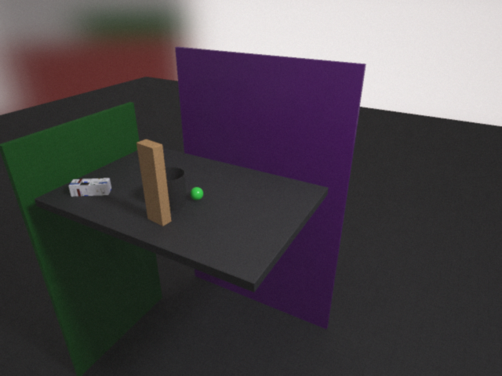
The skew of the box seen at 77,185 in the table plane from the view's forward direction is 85°.
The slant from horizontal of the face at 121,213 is 0°.
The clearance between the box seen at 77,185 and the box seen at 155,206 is 208 mm.
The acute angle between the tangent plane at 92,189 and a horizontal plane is 90°.
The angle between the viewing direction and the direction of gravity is 62°.
